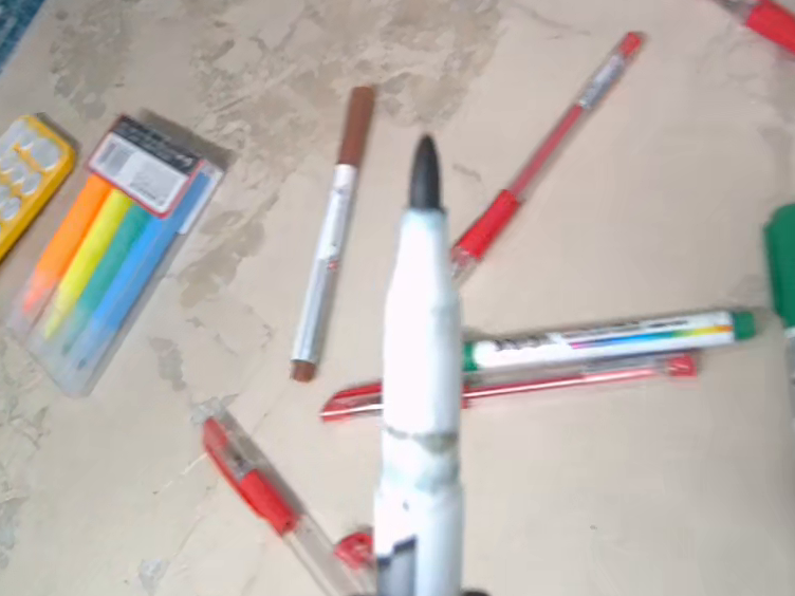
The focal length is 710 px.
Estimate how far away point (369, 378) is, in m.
0.313
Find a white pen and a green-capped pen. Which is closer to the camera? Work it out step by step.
White pen: at (416, 527), depth ~ 8.1 cm
Green-capped pen: at (789, 245), depth ~ 24.9 cm
Comparison: 8.1 < 24.9
Closer: white pen
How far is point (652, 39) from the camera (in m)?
0.318
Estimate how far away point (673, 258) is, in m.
0.275
